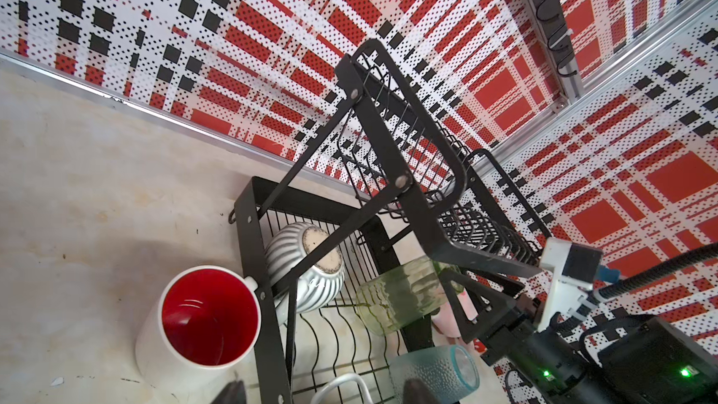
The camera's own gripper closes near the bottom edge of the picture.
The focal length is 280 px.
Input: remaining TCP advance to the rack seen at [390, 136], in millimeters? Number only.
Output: 162
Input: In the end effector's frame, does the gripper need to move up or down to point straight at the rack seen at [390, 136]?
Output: up
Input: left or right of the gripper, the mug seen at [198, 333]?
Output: left
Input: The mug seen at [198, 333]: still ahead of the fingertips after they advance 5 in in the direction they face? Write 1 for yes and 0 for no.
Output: 1
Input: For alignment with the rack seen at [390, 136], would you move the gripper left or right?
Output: right
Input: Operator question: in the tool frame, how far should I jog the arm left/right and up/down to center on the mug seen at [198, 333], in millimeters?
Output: left: 126 / down: 126
